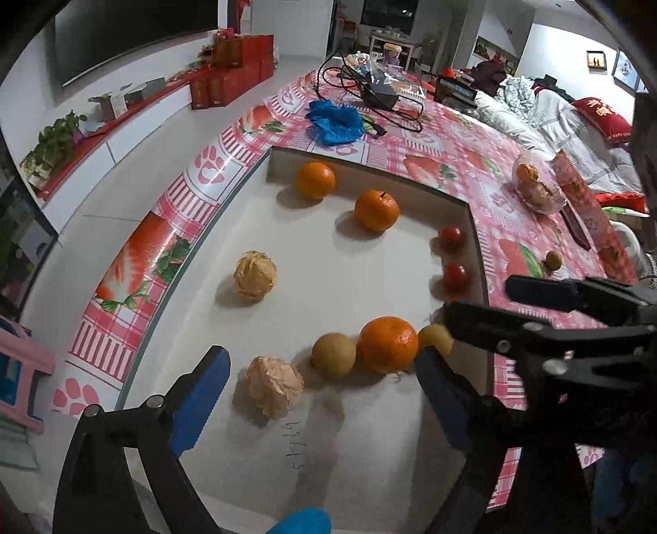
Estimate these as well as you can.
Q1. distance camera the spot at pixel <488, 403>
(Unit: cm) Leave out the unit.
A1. 6

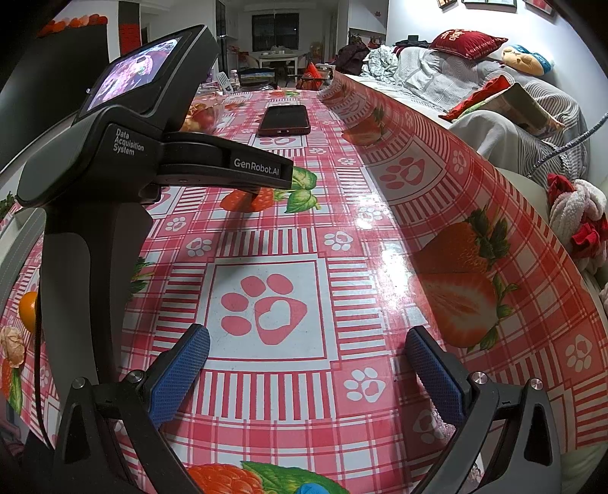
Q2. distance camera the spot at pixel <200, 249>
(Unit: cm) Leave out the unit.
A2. 15

